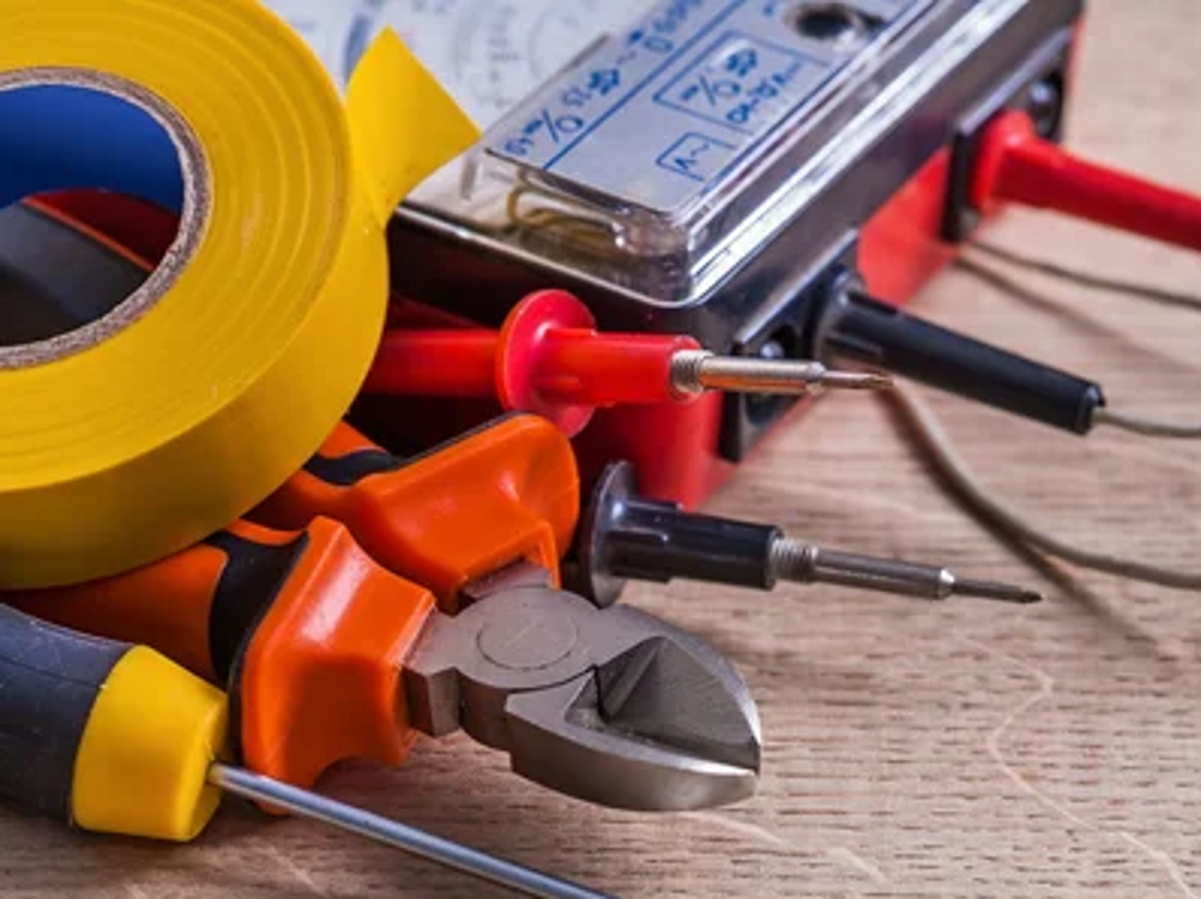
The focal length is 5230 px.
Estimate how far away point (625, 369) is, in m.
0.718
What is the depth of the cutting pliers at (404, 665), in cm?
69.2
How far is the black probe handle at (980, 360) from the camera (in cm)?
75.2
